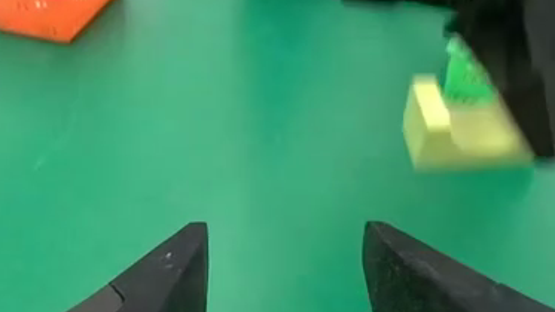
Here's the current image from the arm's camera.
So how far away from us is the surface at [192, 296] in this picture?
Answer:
The depth is 8.4 centimetres.
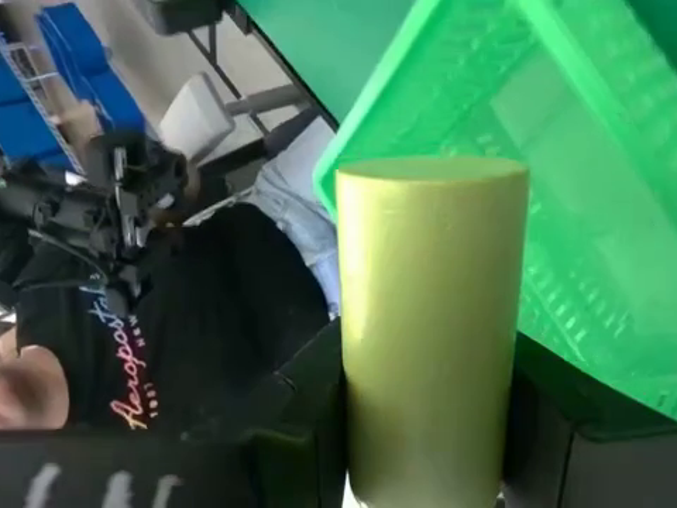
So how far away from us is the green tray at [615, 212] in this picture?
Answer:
The depth is 15.0 centimetres.
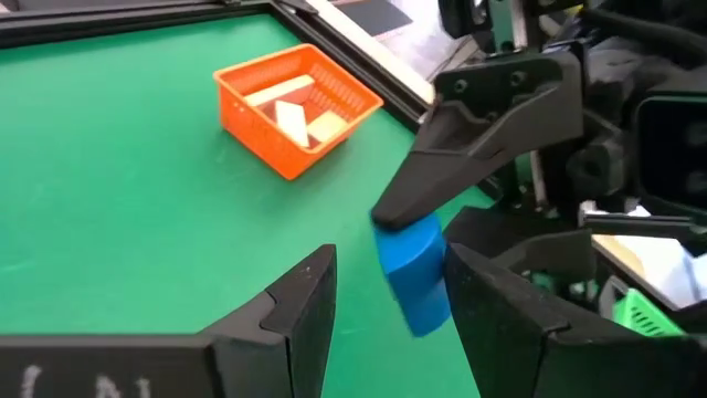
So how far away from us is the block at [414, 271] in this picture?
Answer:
The depth is 10.7 centimetres.
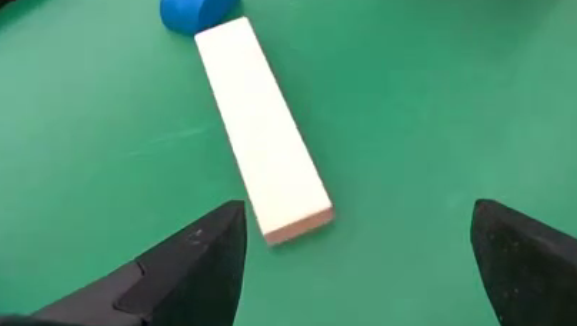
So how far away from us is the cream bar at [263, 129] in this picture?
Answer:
The depth is 21.0 centimetres.
